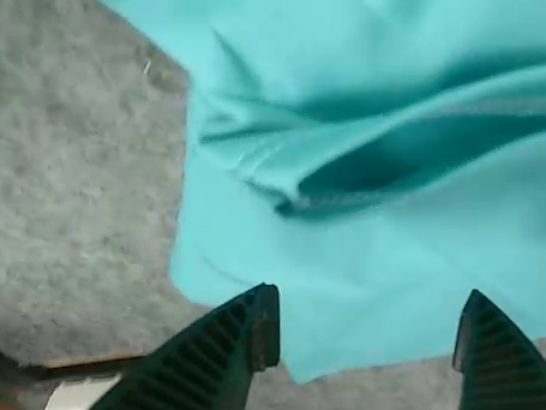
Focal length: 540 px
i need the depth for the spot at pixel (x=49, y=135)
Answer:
It's 16.9 centimeters away.
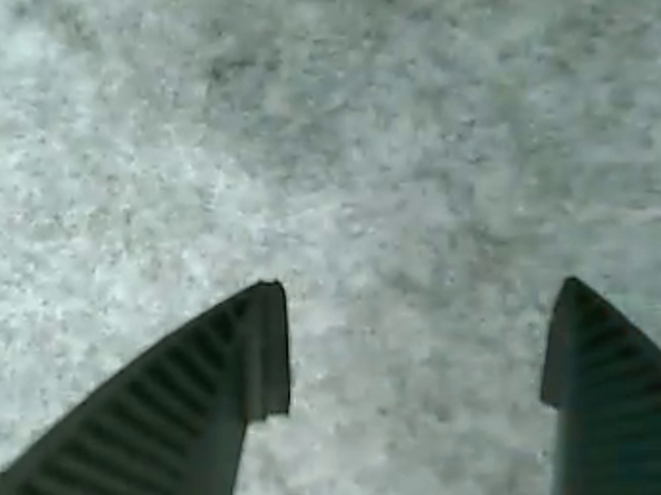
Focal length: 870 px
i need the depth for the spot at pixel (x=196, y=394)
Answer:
It's 10.7 centimeters away.
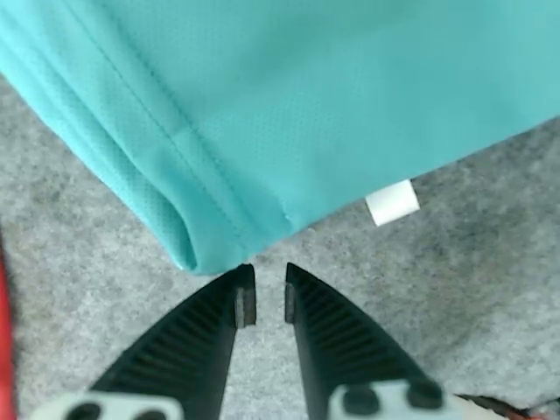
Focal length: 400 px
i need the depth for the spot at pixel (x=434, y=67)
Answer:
It's 10.7 centimeters away.
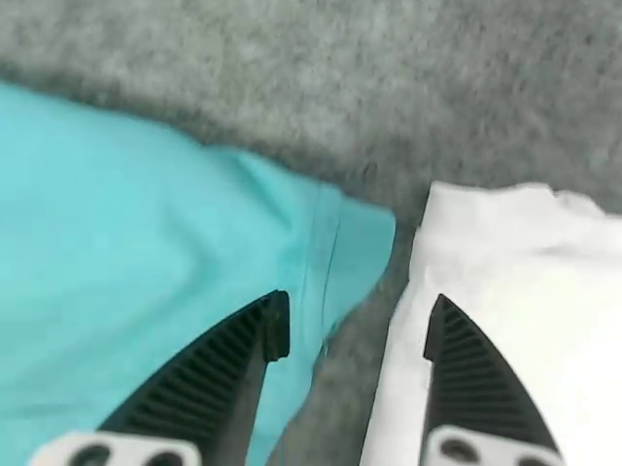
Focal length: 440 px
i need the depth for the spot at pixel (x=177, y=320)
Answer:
It's 17.6 centimeters away.
